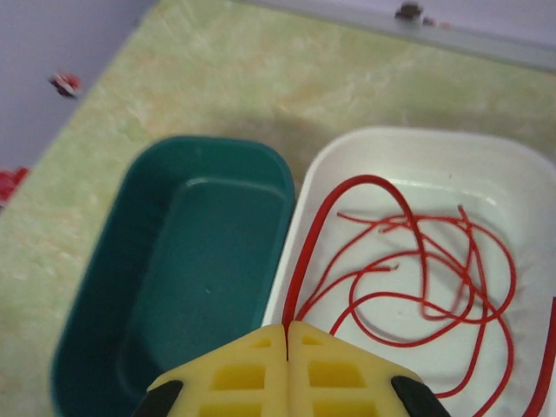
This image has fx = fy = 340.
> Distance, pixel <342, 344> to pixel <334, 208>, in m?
0.223
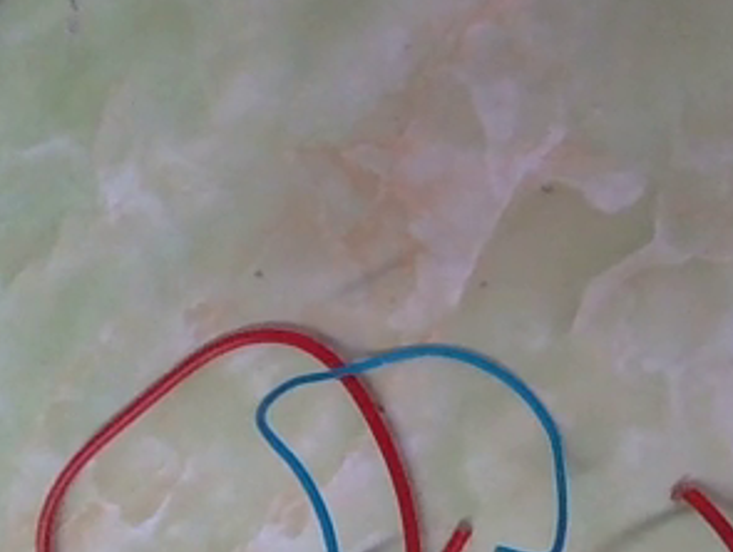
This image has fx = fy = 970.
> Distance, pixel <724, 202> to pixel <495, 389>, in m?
0.063
